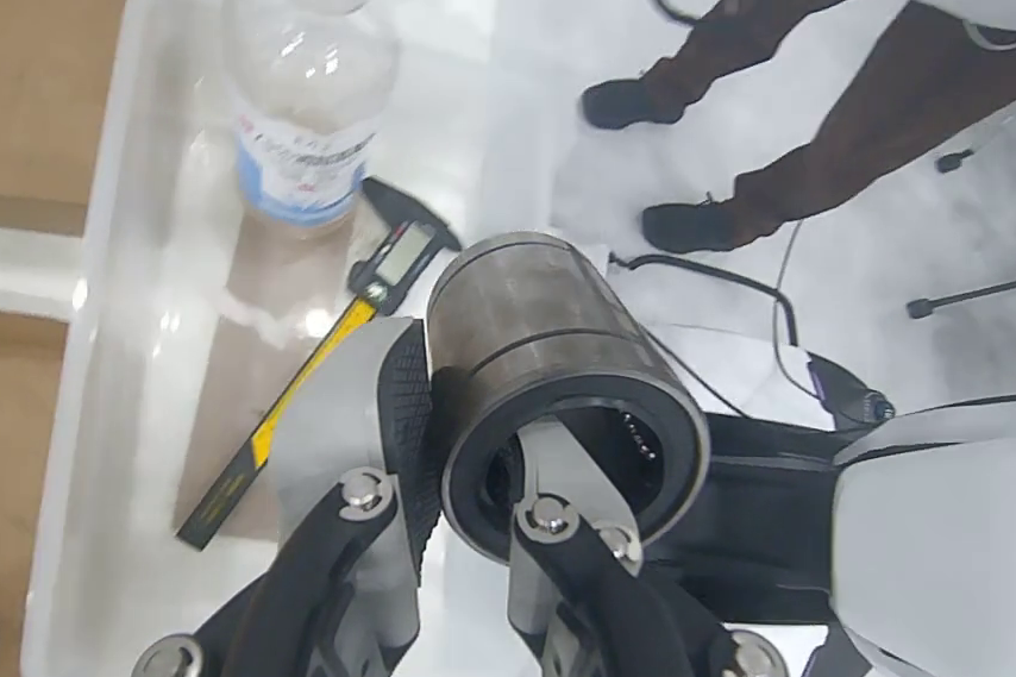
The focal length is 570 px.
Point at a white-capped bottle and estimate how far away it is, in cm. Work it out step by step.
Pixel: (311, 61)
Endpoints: (227, 67), (398, 47)
Apparent span = √((398 - 227)² + (67 - 47)²) = 172 px
Actual span ≈ 6.6 cm
Distance from the camera = focal length × actual span / apparent span = 570 × 6.6 / 172 = 21.9 cm
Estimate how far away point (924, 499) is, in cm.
39.7
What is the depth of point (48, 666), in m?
0.19
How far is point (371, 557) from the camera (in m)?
0.09
